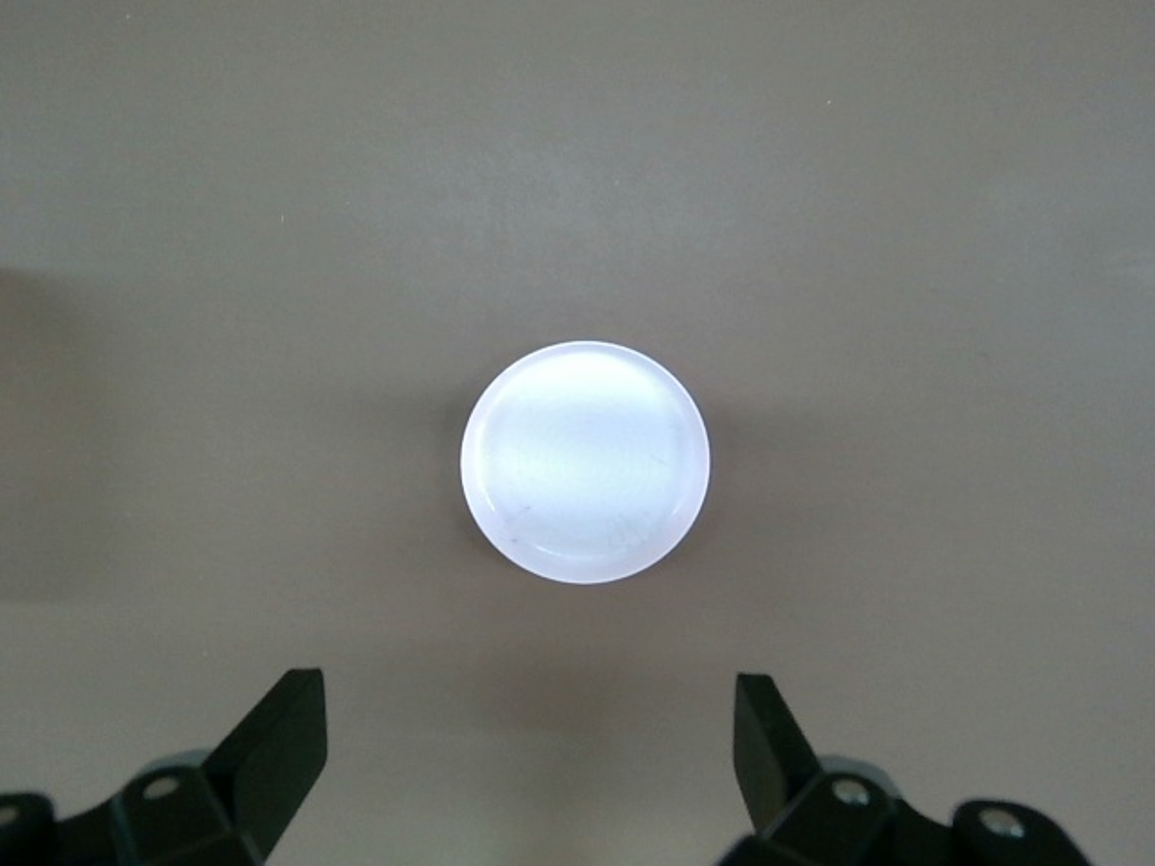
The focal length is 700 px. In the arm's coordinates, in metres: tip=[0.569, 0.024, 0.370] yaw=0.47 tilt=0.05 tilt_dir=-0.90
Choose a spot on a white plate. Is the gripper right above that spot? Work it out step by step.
White plate: pixel (583, 460)
Spot straight below the gripper: (557, 435)
Offset right in the image ≈ 0.019 m
Offset up in the image ≈ -0.021 m
Image right, in the arm's axes = (cos(yaw), sin(yaw)) = (cos(0.47), sin(0.47)) = (0.892, 0.453)
Image up, in the arm's axes = (-sin(yaw), cos(yaw)) = (-0.453, 0.892)
Move = offset right * image right + offset up * image up = 0.019 * (0.892, 0.453) + (-0.021) * (-0.453, 0.892) = (0.026, -0.010) m
Goal = tip + move = (0.569, 0.024) + (0.026, -0.010) = (0.595, 0.014) m
Length of the move = sqrt(0.026^2 + (-0.010)^2) = 0.028 m
Lined up (within 0.02 m)? 0.028 >= 0.02, so no
